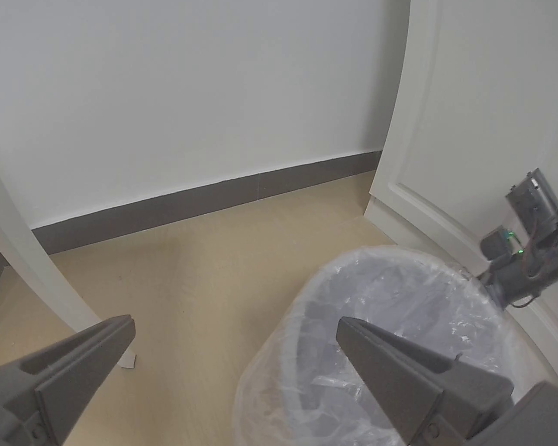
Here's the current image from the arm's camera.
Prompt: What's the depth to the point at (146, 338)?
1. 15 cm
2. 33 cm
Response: 2

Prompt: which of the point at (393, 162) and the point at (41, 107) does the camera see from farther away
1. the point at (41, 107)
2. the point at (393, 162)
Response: 2

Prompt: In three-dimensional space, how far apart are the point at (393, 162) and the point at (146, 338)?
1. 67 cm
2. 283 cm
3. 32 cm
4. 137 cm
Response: 1

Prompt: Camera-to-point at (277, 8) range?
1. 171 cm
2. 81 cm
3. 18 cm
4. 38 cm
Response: 4

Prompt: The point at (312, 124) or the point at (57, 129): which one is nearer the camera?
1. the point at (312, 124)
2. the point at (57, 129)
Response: 2

